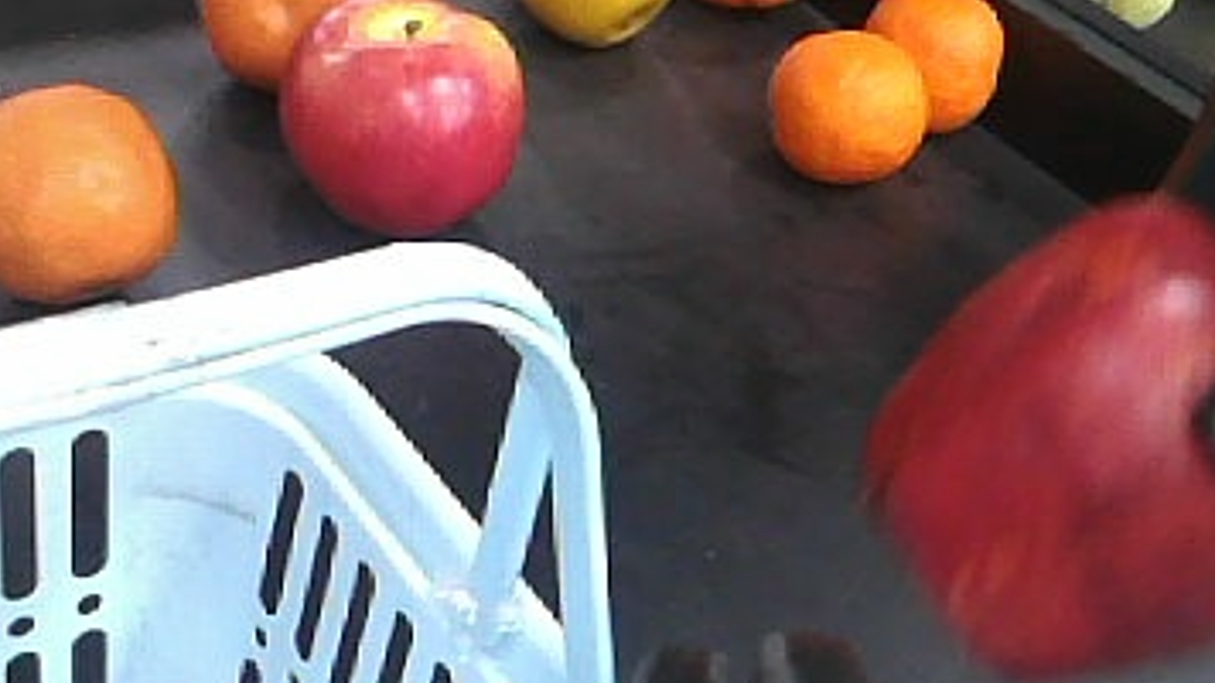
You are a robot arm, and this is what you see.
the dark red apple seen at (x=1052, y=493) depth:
30.6 cm.
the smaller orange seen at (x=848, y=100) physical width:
7.2 cm.
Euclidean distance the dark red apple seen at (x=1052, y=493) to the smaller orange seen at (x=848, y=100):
47.4 cm.
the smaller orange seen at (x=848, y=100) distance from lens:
76.0 cm.
